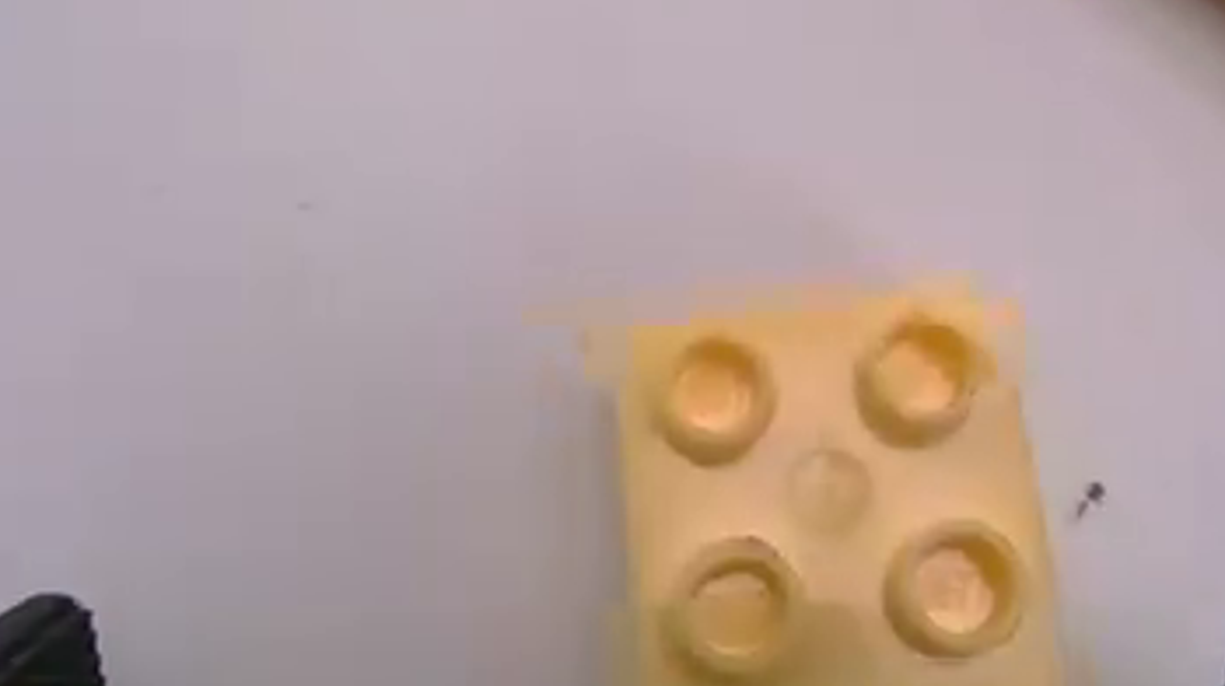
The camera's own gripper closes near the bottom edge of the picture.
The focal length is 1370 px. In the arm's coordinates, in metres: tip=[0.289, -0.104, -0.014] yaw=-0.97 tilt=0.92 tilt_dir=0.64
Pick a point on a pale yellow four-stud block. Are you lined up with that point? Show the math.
Pale yellow four-stud block: at (831, 579)
Where the gripper would land if lowered straight down: (675, 677)
Offset right in the picture ~ 0.012 m
Offset up in the picture ~ 0.007 m
Picture right, in the arm's axes = (cos(yaw), sin(yaw)) = (cos(-0.97), sin(-0.97)) = (0.565, -0.825)
Picture up, in the arm's axes = (-sin(yaw), cos(yaw)) = (0.825, 0.565)
Move = offset right * picture right + offset up * picture up = 0.012 * (0.565, -0.825) + 0.007 * (0.825, 0.565) = (0.013, -0.006) m
Target = tip + move = (0.289, -0.104) + (0.013, -0.006) = (0.302, -0.110) m
Length of the move = sqrt(0.013**2 + (-0.006)**2) = 0.014 m
Lined up (within 0.02 m)? 0.014 < 0.02, so yes
